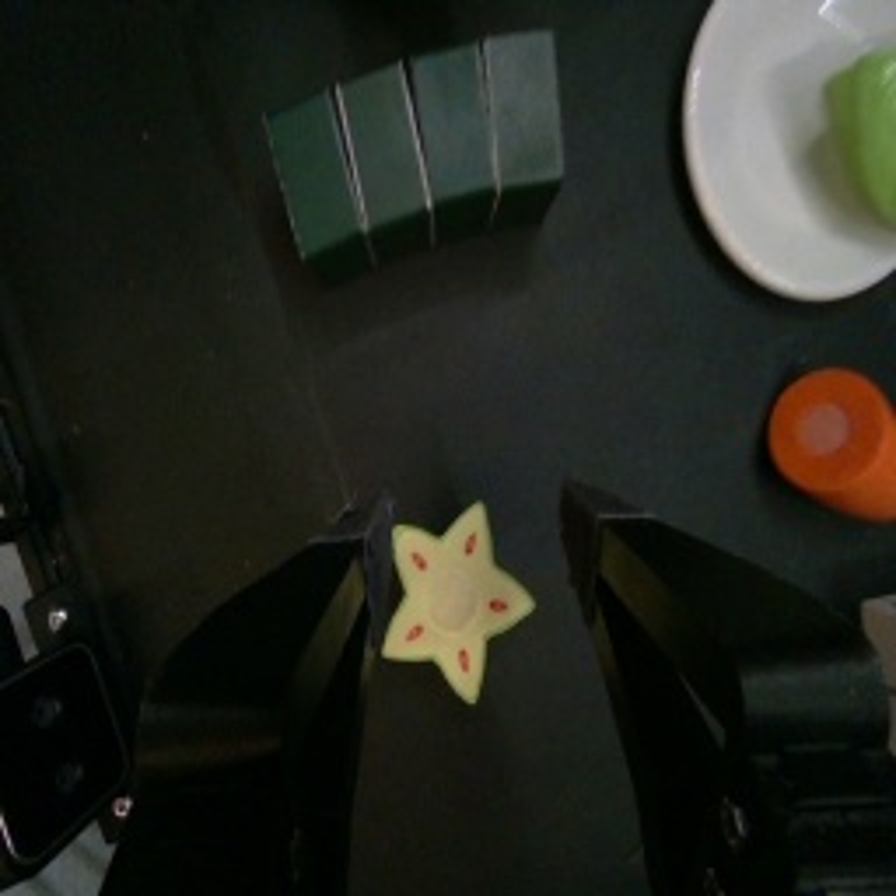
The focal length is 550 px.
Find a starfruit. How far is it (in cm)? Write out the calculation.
Location: (453, 596)
Endpoints: (405, 595), (534, 607)
Span in the image = sqrt((534 - 405)**2 + (607 - 595)**2) = 130 px
True span ~ 4.2 cm
Depth = focal length * true span / span in the image = 550 * 4.2 / 130 = 17.8 cm
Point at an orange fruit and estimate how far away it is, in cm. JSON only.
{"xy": [834, 439], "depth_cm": 19.8}
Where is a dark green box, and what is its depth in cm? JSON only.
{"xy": [421, 141], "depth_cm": 17.5}
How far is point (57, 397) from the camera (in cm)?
21.5
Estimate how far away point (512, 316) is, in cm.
21.5
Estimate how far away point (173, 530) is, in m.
0.215
